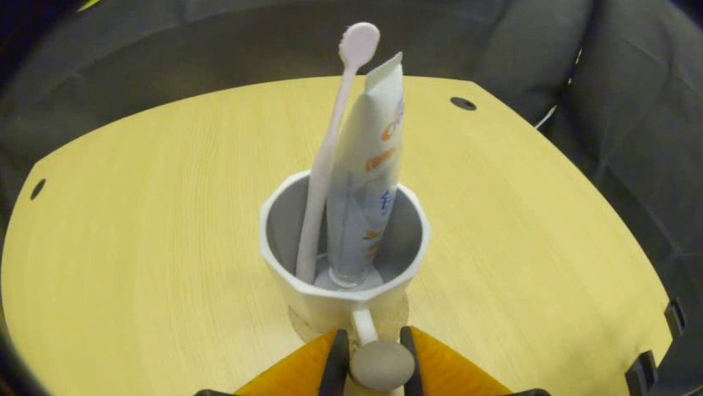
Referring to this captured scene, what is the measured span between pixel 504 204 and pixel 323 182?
24.0 cm

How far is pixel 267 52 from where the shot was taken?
44.5 centimetres

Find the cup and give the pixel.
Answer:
[326, 306]

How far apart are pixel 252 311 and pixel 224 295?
30mm

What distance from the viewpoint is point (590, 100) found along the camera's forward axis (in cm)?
44.7

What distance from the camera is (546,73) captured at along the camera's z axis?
0.54 meters

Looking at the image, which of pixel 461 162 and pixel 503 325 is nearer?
pixel 503 325

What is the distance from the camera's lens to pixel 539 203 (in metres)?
0.29

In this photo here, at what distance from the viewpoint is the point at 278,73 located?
0.49m

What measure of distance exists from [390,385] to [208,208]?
0.790 ft

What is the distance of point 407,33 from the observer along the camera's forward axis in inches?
18.58

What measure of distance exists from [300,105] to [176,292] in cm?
32.8

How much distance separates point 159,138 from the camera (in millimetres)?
329

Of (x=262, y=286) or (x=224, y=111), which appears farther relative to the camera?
(x=224, y=111)

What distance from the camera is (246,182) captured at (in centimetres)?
27.1

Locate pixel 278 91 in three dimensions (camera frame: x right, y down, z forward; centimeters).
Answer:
(-12.8, -21.0, 42.4)

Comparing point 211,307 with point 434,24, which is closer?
point 211,307

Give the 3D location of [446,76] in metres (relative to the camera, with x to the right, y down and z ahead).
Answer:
(0.223, -0.346, 0.573)
